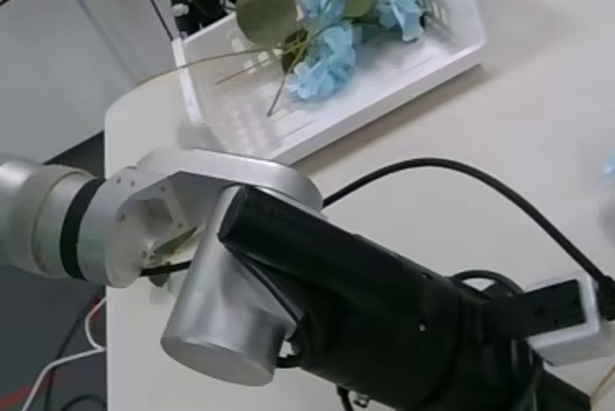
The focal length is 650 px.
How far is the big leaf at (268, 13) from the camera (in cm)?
94.2
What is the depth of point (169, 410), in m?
0.587
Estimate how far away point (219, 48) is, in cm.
95.4
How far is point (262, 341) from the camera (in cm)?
33.1
